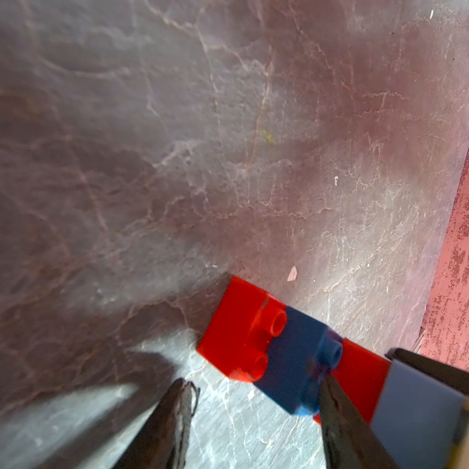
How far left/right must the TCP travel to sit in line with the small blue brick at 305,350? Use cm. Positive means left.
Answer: -1.9
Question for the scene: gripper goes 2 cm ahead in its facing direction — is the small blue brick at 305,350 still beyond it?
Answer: no
